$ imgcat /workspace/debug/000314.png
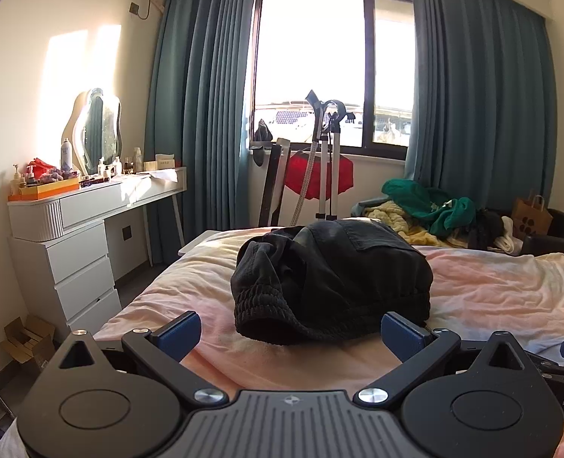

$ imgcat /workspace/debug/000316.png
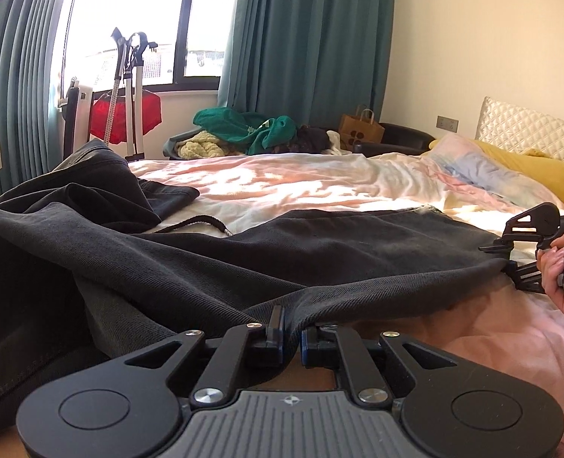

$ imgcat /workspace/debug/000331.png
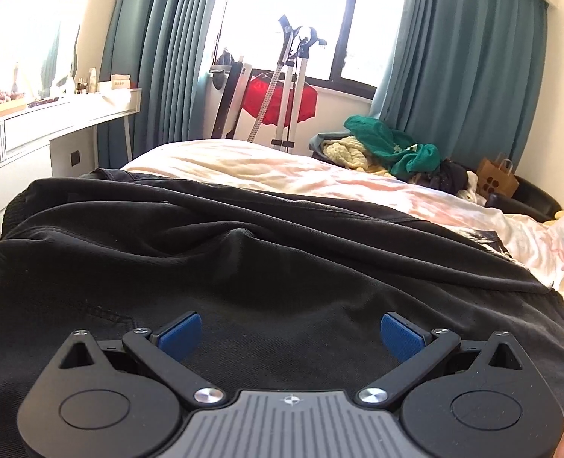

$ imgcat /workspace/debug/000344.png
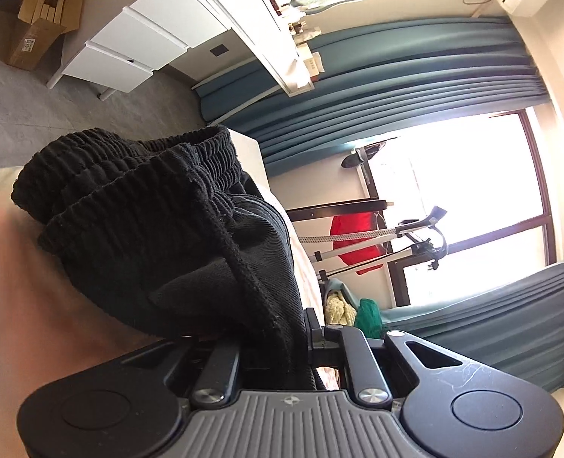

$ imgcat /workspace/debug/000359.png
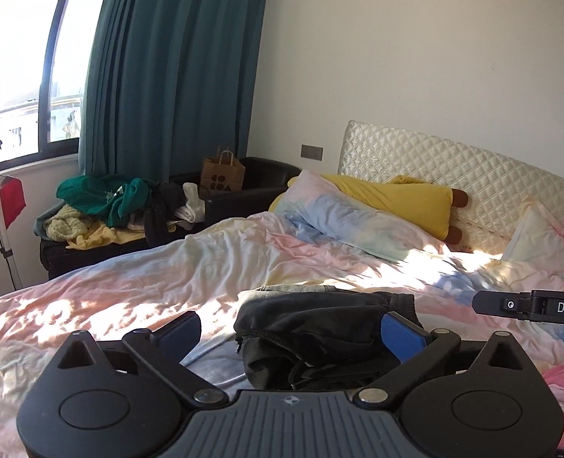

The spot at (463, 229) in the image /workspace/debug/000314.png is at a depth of 134 centimeters.
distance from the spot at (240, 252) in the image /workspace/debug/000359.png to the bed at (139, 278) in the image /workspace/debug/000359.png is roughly 34 centimeters
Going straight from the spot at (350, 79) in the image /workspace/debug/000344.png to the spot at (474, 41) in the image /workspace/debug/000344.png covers 111 centimeters.
